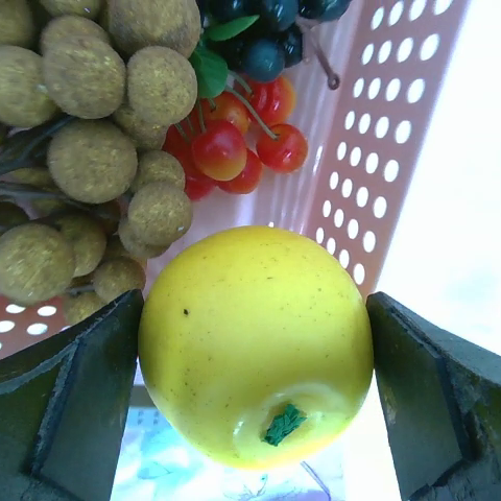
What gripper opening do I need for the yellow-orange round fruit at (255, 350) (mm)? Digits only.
67

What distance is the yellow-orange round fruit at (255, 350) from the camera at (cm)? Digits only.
10.4

